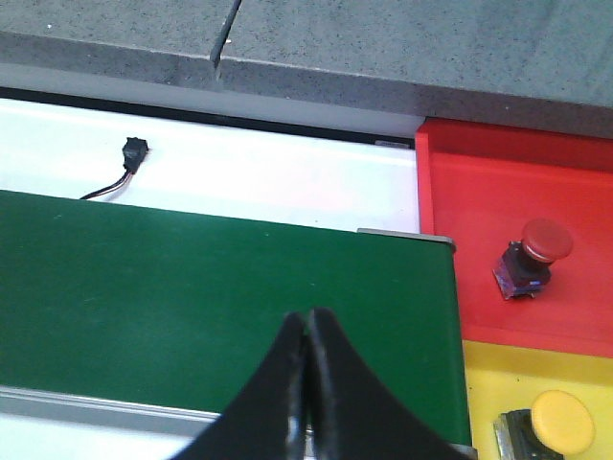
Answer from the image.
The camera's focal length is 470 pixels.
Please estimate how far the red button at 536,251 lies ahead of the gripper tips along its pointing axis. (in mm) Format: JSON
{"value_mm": 240}
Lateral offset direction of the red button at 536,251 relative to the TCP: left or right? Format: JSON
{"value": "right"}
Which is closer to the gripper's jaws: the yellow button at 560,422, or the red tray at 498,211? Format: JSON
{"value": "yellow button"}
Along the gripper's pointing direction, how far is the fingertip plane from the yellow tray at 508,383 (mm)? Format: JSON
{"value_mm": 212}
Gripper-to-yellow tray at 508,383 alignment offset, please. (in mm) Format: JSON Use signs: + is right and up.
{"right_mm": 158, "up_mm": -185}
